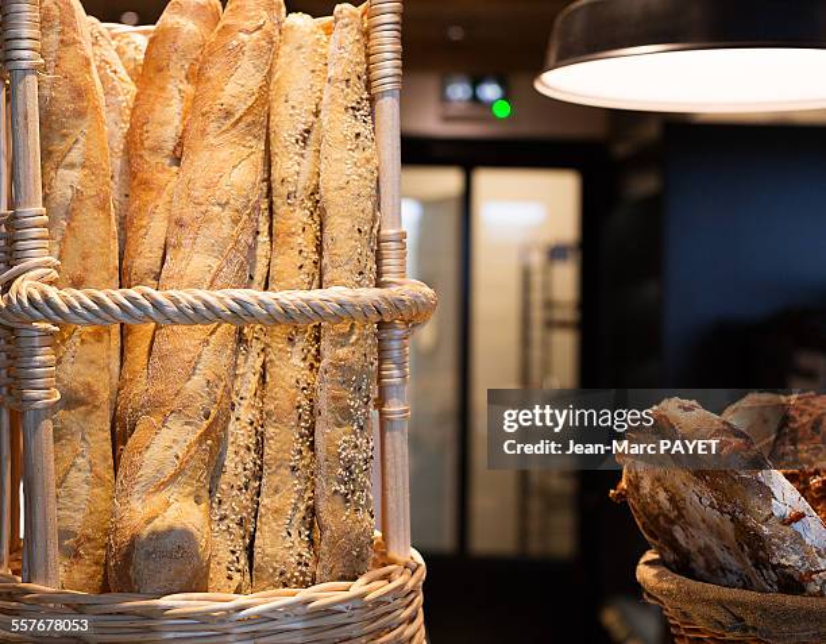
Prompt: Report the depth value at the crusty baguette at column 290, row 342. Roughly is fine.
Response: 131 cm

